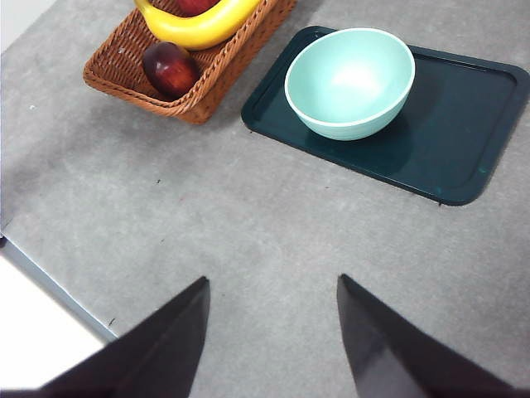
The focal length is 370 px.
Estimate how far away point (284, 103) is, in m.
0.436
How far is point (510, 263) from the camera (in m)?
0.295
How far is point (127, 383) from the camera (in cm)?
6.9
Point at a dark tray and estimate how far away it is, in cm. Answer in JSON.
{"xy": [439, 151], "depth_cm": 35.1}
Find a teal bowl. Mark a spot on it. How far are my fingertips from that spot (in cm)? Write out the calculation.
Where the fingertips would meet: at (274, 287), depth ≈ 12.3 cm
Teal bowl: at (349, 82), depth ≈ 40.5 cm
Forward = object depth - fingertip depth = 40.5 - 12.3 = 28.2 cm
Right of the fingertips ≈ 8.3 cm
Down from the fingertips ≈ -15.5 cm
Distance = √(forward² + right² + down²) = √(28.2² + 8.3² + (-15.5)²) = 33.2 cm
